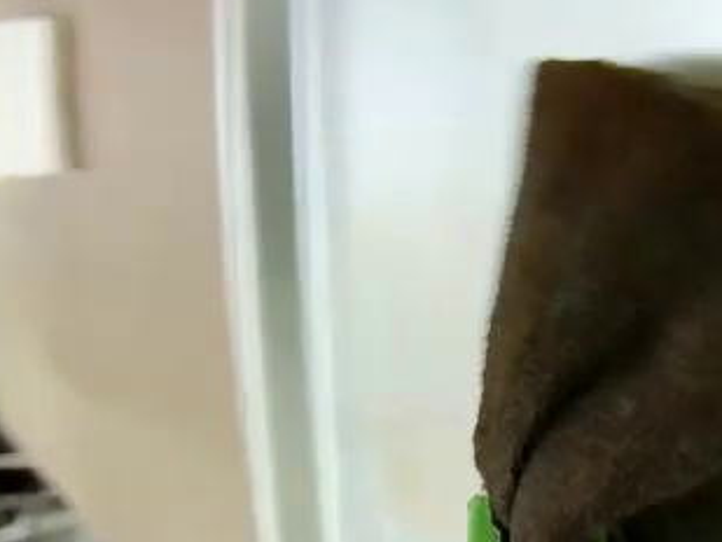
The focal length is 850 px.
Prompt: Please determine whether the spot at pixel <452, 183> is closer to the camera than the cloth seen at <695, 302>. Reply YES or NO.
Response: NO

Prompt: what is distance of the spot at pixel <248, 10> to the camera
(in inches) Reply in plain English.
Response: In this image, the depth of the spot at pixel <248, 10> is roughly 12.5 inches.

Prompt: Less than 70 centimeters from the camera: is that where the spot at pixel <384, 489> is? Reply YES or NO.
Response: YES

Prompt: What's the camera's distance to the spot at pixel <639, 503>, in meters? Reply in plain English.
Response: The depth of the spot at pixel <639, 503> is 0.116 meters.

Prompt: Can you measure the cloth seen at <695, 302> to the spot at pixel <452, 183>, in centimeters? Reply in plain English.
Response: Straight-line distance, the cloth seen at <695, 302> to the spot at pixel <452, 183>: 15.1 centimeters.

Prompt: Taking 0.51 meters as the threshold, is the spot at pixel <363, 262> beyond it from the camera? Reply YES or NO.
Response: NO

